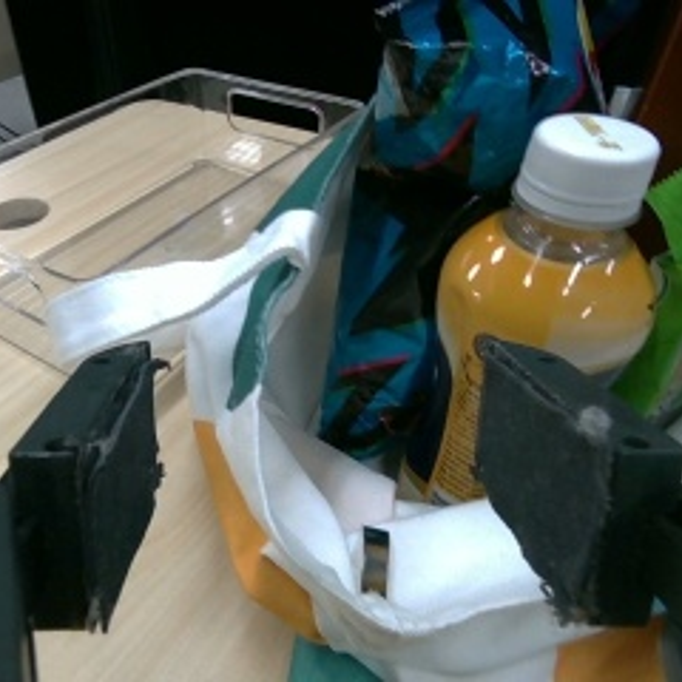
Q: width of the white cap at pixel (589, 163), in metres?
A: 0.030
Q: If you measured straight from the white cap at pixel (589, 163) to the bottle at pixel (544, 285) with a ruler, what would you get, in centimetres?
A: 3.3
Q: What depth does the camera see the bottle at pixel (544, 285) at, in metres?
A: 0.164
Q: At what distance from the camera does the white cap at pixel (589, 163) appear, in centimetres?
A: 14.6
